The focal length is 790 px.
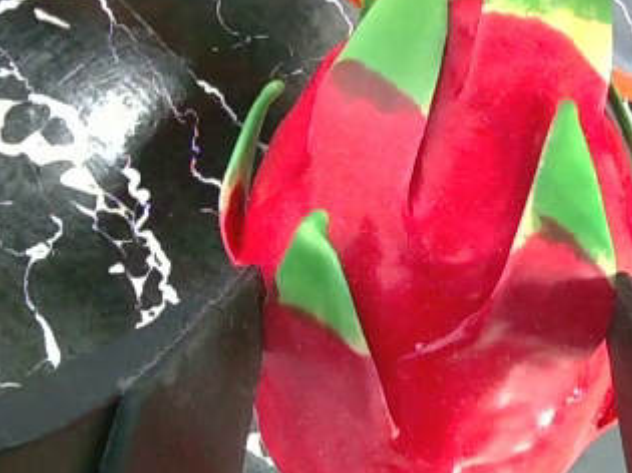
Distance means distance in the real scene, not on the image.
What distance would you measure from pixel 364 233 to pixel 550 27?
0.054 m

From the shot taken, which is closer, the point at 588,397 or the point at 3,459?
the point at 3,459

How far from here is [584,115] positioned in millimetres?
144

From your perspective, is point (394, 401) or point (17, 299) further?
point (17, 299)

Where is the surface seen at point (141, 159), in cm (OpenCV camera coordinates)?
(-6.0, -2.8, 28.7)

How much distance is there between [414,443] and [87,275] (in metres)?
0.177

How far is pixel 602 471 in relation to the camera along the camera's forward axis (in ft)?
1.193

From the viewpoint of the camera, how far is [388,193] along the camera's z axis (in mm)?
141

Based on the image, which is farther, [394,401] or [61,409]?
[394,401]

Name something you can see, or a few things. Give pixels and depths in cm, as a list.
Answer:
- pink-red dragon fruit [446,305]: 13.7 cm

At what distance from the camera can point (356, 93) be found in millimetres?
146

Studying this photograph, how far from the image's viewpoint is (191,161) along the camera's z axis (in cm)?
29.3

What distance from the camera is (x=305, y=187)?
0.148m

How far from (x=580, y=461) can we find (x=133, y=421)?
12.49 inches

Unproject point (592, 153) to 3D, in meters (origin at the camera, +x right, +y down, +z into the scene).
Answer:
(0.053, -0.016, 0.144)

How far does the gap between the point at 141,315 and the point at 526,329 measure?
0.185 metres

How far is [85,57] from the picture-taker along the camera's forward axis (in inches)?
10.96

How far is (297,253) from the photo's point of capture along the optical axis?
14.2 centimetres
